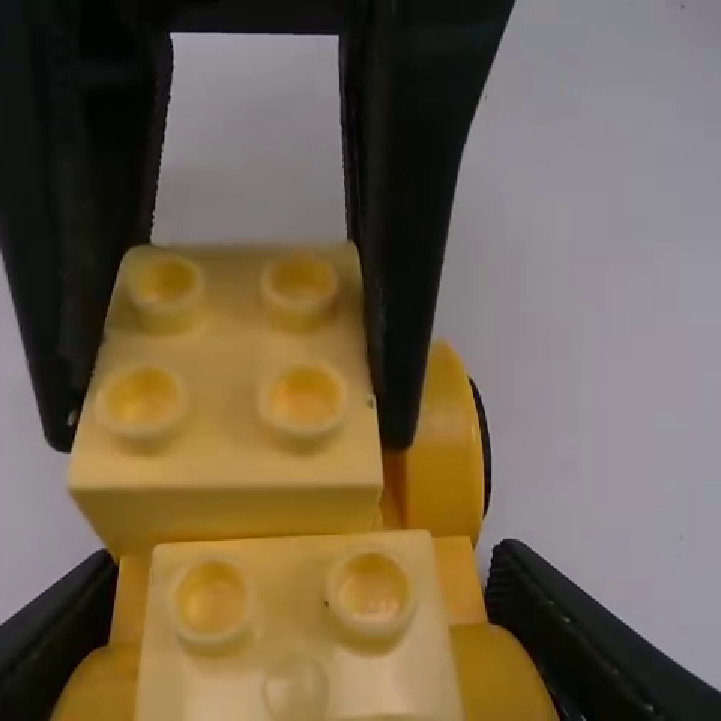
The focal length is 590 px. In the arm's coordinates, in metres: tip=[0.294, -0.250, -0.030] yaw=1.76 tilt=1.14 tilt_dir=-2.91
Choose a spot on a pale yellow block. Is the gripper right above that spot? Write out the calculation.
Pale yellow block: at (226, 467)
Spot straight below the gripper: (308, 578)
Error right in the image ~ -0.006 m
Error up in the image ~ -0.001 m
Image right, in the arm's axes = (cos(yaw), sin(yaw)) = (cos(1.76), sin(1.76)) = (-0.188, 0.982)
Image up, in the arm's axes = (-sin(yaw), cos(yaw)) = (-0.982, -0.188)
Move = error right * image right + error up * image up = -0.006 * (-0.188, 0.982) + (-0.001) * (-0.982, -0.188) = (0.002, -0.006) m
New position = tip + move = (0.294, -0.250) + (0.002, -0.006) = (0.296, -0.256) m
Distance to move = sqrt(0.002**2 + (-0.006)**2) = 0.006 m
Lined up (within 0.02 m)? 0.006 < 0.02, so yes
